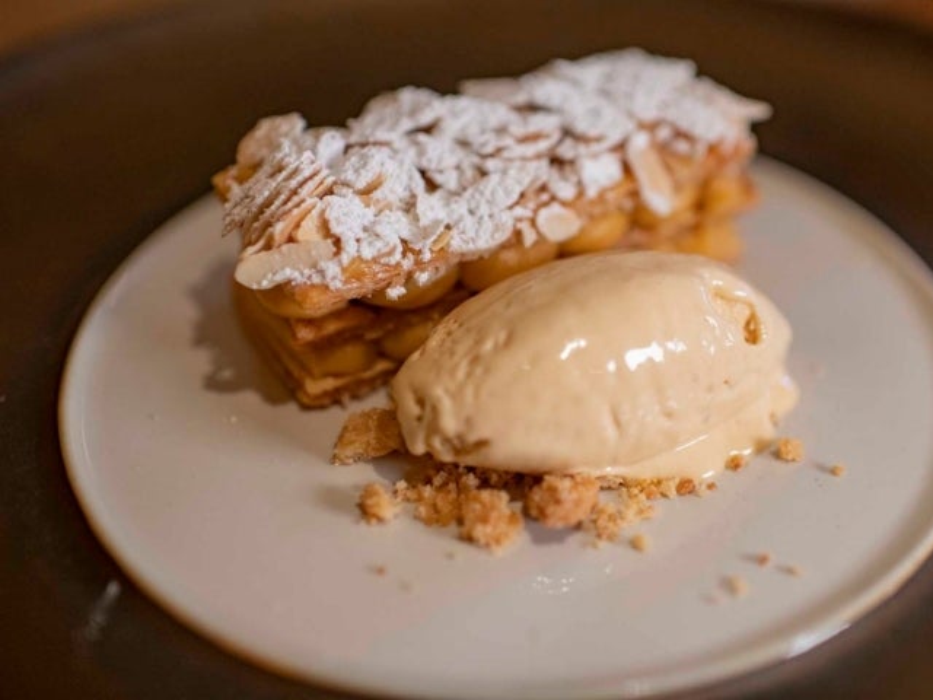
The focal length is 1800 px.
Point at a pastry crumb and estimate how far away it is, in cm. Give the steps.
Position in the image: (561, 500)
Opposite edges: (525, 508), (596, 492)
Apparent span = √((596 − 525)² + (508 − 492)²) = 73 px
Physical span ≈ 1.2 cm
Depth = focal length × physical span ÷ apparent span = 1800 × 1.2 ÷ 73 = 29.6 cm
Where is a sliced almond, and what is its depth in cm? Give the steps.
Position in the image: (282, 263)
Opposite edges: (235, 277), (334, 245)
Apparent span = √((334 − 235)² + (277 − 245)²) = 104 px
Physical span ≈ 1.8 cm
Depth = focal length × physical span ÷ apparent span = 1800 × 1.8 ÷ 104 = 31.2 cm
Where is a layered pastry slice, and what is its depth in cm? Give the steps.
Position in the image: (468, 203)
Opposite edges: (236, 277), (766, 107)
Apparent span = √((766 − 236)² + (277 − 107)²) = 557 px
Physical span ≈ 10.6 cm
Depth = focal length × physical span ÷ apparent span = 1800 × 10.6 ÷ 557 = 34.3 cm
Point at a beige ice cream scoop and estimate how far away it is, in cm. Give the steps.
Position in the image: (601, 369)
Opposite edges: (391, 390), (785, 352)
Apparent span = √((785 − 391)² + (390 − 352)²) = 396 px
Physical span ≈ 7.0 cm
Depth = focal length × physical span ÷ apparent span = 1800 × 7.0 ÷ 396 = 31.8 cm
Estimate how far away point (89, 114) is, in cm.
41.2
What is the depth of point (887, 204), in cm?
39.2
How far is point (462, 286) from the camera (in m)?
0.347
